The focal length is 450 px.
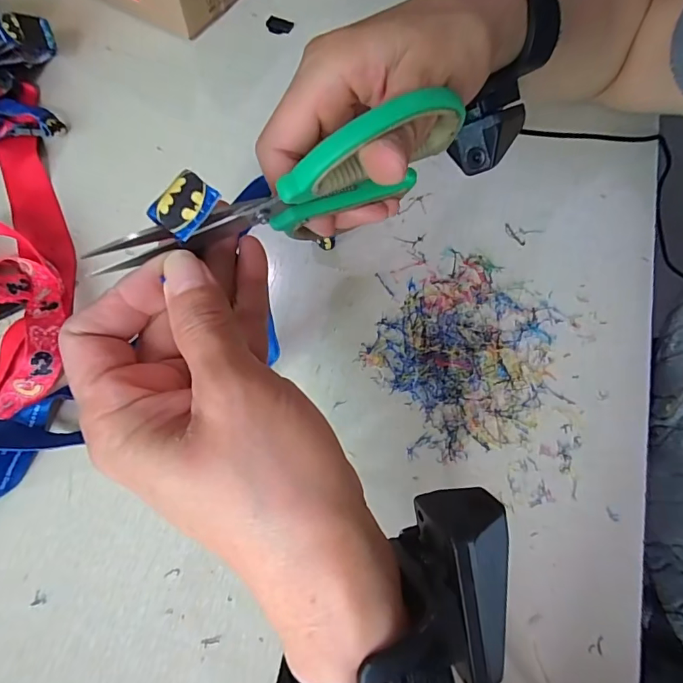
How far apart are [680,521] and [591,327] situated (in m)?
0.121

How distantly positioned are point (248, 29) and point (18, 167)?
0.738 feet

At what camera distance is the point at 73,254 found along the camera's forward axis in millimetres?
304

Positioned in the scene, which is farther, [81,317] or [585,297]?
[585,297]

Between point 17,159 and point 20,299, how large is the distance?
0.406ft

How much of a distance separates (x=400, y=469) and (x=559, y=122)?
1.020 ft

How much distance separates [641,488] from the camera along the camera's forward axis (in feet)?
0.846

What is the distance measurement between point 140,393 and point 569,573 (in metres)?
0.235

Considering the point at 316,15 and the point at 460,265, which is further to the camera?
the point at 316,15

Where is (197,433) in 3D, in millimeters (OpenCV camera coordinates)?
(-40, 25, 126)

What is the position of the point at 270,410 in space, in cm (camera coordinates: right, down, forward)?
(-2.0, 1.9, 12.7)

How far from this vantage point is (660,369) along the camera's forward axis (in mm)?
291

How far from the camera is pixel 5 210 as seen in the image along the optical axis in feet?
1.040

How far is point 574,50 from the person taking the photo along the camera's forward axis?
12.11 inches

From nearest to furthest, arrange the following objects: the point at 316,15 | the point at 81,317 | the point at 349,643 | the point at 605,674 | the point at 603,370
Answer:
the point at 349,643 → the point at 81,317 → the point at 605,674 → the point at 603,370 → the point at 316,15

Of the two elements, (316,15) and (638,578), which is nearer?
(638,578)

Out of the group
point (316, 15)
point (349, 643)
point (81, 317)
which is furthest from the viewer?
point (316, 15)

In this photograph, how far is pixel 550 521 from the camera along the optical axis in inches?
9.90

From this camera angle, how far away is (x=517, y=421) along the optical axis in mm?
271

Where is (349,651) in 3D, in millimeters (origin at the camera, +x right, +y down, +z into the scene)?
(2, 83, 122)

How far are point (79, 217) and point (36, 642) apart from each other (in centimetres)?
25.4

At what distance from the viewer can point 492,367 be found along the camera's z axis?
281mm

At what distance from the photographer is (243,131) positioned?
14.37 inches
